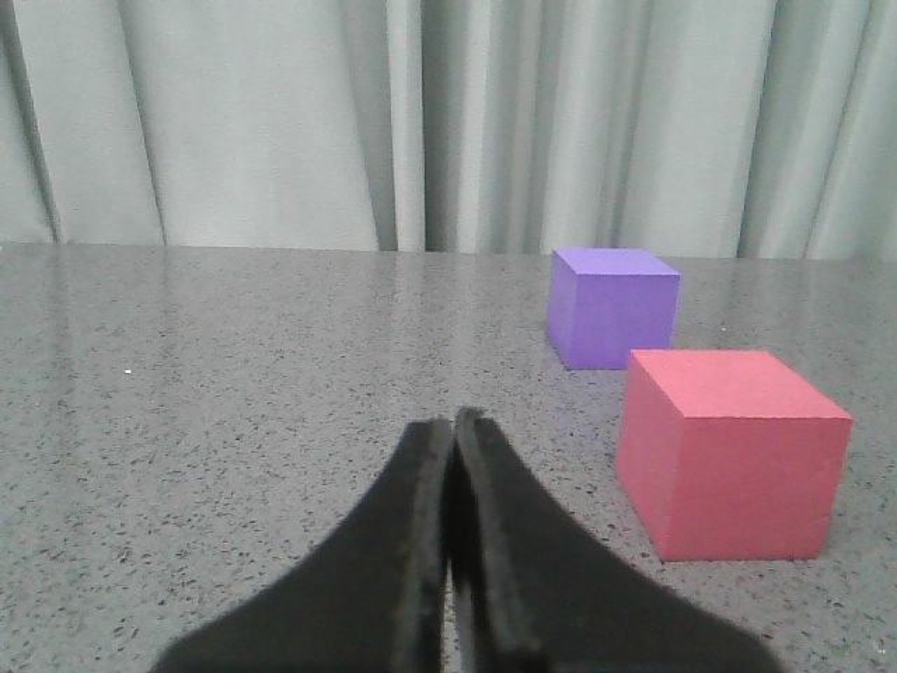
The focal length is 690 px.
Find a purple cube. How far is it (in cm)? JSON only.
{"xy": [611, 306], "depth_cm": 39.7}
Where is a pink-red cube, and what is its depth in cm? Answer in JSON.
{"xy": [729, 449], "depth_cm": 23.8}
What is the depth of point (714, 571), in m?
0.248
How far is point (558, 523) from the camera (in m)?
0.083
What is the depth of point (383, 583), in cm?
6.8
